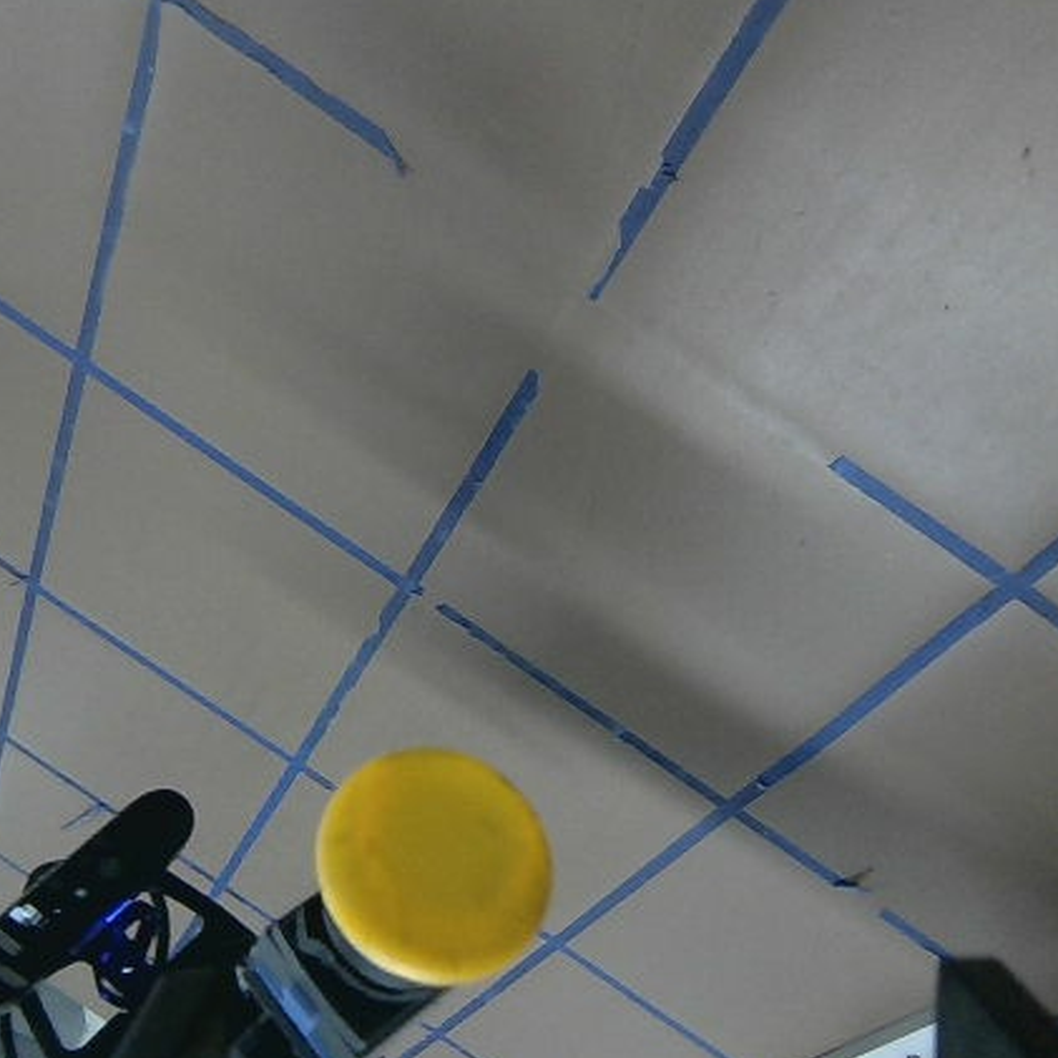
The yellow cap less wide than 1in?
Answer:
Nope.
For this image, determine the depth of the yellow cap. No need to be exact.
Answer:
Its depth is about 11in.
